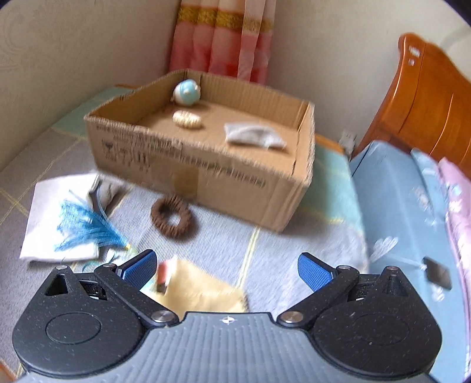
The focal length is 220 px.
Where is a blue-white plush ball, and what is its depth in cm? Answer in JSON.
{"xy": [186, 92], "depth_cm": 34.0}
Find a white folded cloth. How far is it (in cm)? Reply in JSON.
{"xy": [53, 212], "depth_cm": 18.2}
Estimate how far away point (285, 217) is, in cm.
21.1
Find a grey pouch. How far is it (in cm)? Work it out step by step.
Location: (253, 135)
Edge pixels: (224, 131), (282, 138)
Span in the image = sqrt((282 - 224)^2 + (138 - 131)^2) = 58 px
Physical span ≈ 8.6 cm
Distance = focal length * physical span / span in the image = 220 * 8.6 / 58 = 32.6 cm
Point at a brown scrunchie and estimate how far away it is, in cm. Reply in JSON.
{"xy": [171, 216], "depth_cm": 22.9}
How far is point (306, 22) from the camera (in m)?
0.726
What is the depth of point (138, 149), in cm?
20.8
